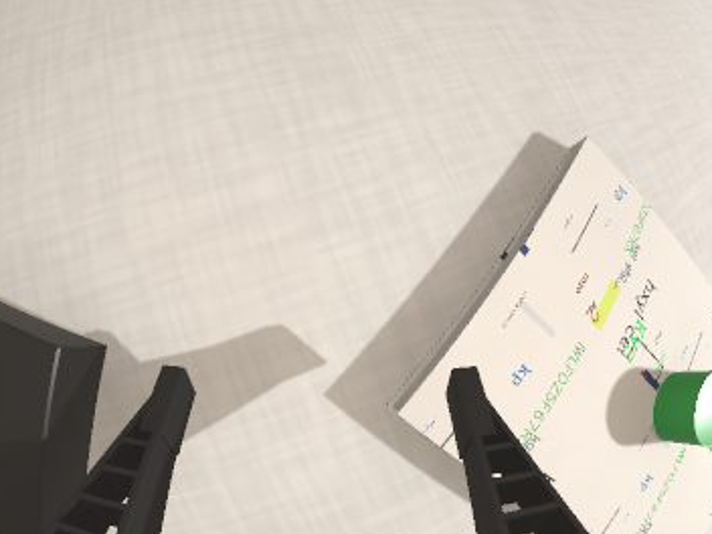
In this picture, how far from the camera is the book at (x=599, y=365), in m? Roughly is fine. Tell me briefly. Relative to the camera, the book at (x=599, y=365) sits at a depth of 0.15 m.
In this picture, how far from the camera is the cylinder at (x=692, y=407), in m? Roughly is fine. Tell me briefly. Relative to the camera, the cylinder at (x=692, y=407) sits at a depth of 0.13 m.
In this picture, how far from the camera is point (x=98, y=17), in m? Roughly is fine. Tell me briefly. Relative to the camera, point (x=98, y=17) sits at a depth of 0.14 m.
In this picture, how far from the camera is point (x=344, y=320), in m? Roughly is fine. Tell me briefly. Relative to the camera, point (x=344, y=320) sits at a depth of 0.15 m.
